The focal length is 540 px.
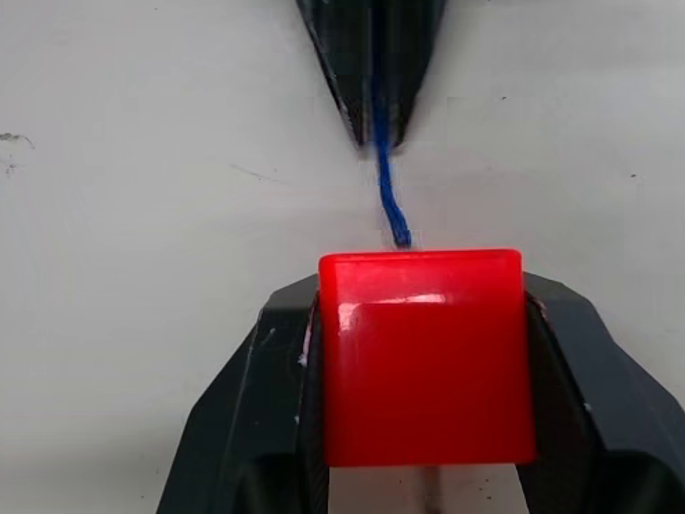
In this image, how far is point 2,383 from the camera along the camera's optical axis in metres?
0.10

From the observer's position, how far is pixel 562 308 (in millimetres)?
75

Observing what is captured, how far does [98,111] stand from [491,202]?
0.08m

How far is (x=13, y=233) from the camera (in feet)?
0.35

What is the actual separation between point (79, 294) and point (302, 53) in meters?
0.07

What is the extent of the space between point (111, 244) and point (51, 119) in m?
0.03

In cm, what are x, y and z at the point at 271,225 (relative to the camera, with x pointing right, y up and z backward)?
(-1.4, 0.6, -10.7)

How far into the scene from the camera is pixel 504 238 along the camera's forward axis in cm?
10.5

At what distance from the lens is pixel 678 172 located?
0.11 meters

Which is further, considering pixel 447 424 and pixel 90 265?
pixel 90 265

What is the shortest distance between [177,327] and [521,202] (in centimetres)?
7.1

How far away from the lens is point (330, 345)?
0.258 ft

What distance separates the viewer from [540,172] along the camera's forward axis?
10.9 cm

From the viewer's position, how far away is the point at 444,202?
0.352 feet

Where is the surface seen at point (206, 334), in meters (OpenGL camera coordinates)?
(-0.025, -0.014, -0.101)

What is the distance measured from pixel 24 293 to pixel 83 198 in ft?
0.07

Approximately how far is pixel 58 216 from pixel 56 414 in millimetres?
38

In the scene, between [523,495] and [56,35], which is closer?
[523,495]

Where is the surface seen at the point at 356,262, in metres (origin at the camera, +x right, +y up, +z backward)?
(0.002, -0.001, -0.080)

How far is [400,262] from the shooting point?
0.261 feet
